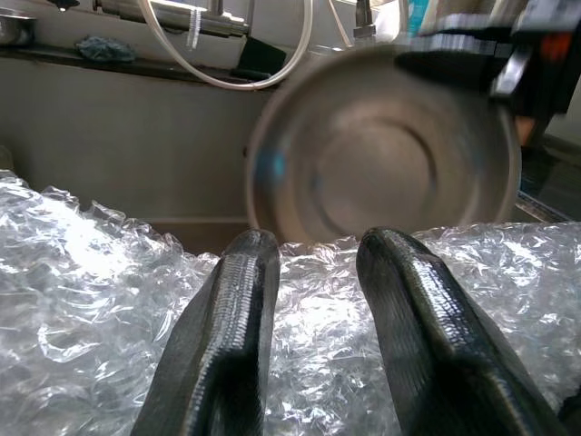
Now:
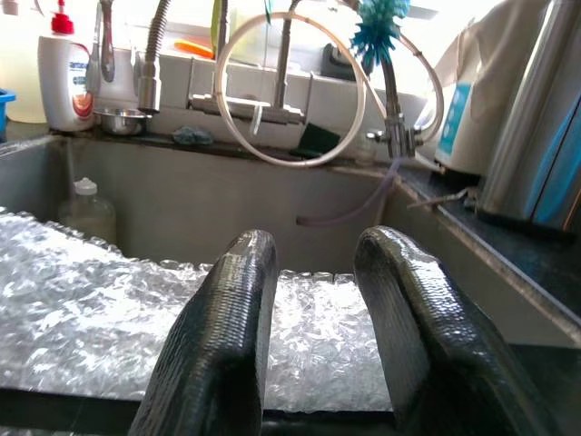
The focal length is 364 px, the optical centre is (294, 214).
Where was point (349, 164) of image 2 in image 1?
[299, 86]
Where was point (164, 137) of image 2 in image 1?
[65, 51]
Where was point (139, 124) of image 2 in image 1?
[23, 31]
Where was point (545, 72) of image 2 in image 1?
out of view
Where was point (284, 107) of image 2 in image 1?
[224, 14]
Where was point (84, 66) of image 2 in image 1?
out of view
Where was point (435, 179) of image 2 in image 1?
hidden
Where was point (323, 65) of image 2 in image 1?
out of view
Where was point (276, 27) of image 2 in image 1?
out of view
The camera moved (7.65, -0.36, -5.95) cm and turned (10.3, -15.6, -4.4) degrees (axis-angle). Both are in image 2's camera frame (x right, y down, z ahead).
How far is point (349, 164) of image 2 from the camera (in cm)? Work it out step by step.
Same point in image 1: (299, 86)
Lens distortion: small
Without the rotation = (299, 86) rotated by (-10.3, 15.6, 4.4) degrees = (406, 157)
Shift in x = 406 - 349 = 57 px
Pixels from centre = 406 - 294 = 112 px
Depth = (focal length * move right - pixels from centre * move ahead) / shift = (364 * 7.65 - 112 * (-5.95)) / 57 = (2784.6 - (-666.4)) / 57 = 3451 / 57 = 60.5 cm
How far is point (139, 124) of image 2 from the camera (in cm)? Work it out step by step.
Same point in image 1: (23, 31)
Lens distortion: small
Without the rotation = (23, 31) rotated by (-10.3, 15.6, 4.4) degrees = (175, 112)
Shift in x = 175 - 139 = 36 px
Pixels from centre = 175 - 294 = -119 px
Depth = (focal length * move right - pixels from centre * move ahead) / shift = (364 * 7.65 - (-119) * (-5.95)) / 36 = (2784.6 - 708.05) / 36 = 2076.55 / 36 = 57.7 cm
